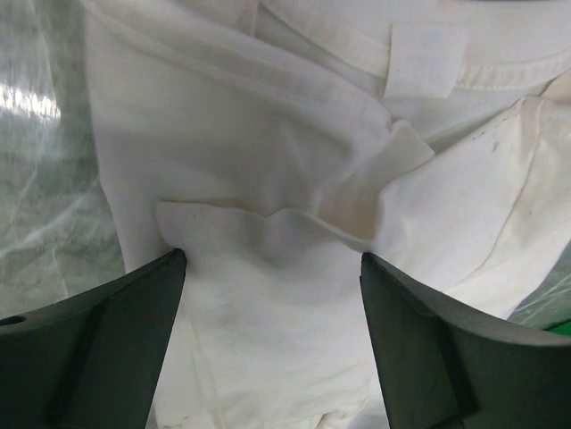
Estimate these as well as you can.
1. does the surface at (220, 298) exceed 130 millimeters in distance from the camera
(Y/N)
Y
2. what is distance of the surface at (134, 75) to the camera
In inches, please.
4.2 inches
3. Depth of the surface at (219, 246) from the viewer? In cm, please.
14.3 centimeters
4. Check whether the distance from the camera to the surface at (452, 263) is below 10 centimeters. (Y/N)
N
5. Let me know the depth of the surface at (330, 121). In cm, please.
12.6 centimeters
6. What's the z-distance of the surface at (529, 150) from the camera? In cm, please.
16.2 centimeters
